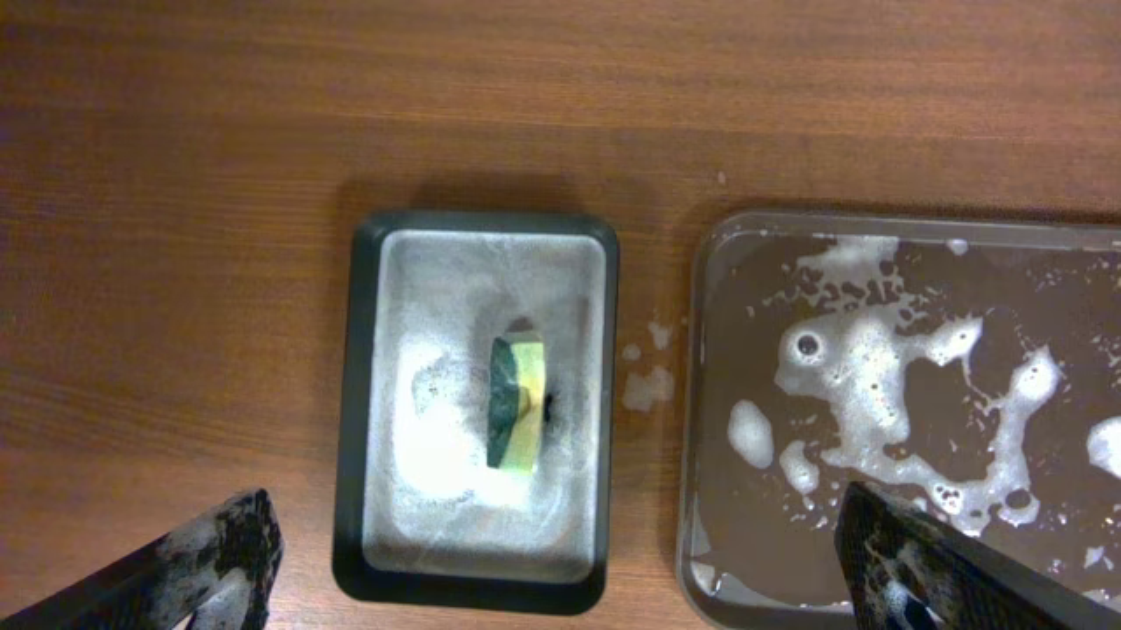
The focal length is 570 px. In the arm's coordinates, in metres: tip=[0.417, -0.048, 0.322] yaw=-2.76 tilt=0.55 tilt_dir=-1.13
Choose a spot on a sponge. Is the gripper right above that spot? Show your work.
Sponge: at (515, 413)
Where the gripper would land: (577, 403)
Offset right in the picture ≈ -0.041 m
Offset up in the picture ≈ -0.005 m
Picture right, in the arm's axes = (cos(yaw), sin(yaw)) = (cos(-2.76), sin(-2.76)) = (-0.928, -0.372)
Picture up, in the arm's axes = (-sin(yaw), cos(yaw)) = (0.372, -0.928)
Move = offset right * picture right + offset up * picture up = -0.041 * (-0.928, -0.372) + (-0.005) * (0.372, -0.928) = (0.036, 0.020) m
Goal = tip + move = (0.417, -0.048) + (0.036, 0.020) = (0.453, -0.028) m
Length of the move = sqrt(0.036^2 + 0.020^2) = 0.041 m
Lined up (within 0.02 m)? 0.041 >= 0.02, so no
